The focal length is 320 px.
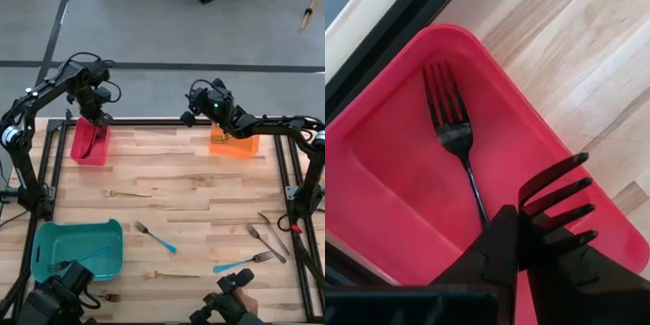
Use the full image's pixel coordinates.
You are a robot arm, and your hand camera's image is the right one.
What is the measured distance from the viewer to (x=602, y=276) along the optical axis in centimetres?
6.0

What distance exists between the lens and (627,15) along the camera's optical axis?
204 mm

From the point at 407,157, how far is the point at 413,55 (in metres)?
0.086

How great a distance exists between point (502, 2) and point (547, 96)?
6.6 centimetres

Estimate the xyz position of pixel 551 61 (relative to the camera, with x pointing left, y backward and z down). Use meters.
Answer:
(-0.043, -0.212, -0.067)

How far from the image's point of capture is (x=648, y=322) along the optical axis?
0.036 metres

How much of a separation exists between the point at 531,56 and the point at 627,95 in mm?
74

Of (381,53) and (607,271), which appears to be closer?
(607,271)

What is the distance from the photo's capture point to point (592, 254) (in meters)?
0.070

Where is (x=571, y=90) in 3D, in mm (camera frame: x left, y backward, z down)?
(-58, -219, -50)

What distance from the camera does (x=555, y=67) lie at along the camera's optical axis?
0.700ft

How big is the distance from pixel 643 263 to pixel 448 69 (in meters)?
0.171

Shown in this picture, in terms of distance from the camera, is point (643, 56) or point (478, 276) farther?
point (643, 56)

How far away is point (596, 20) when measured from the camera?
0.204 metres

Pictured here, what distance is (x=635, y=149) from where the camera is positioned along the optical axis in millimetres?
237

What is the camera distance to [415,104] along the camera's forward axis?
21.5 cm

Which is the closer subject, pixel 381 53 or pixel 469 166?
pixel 381 53
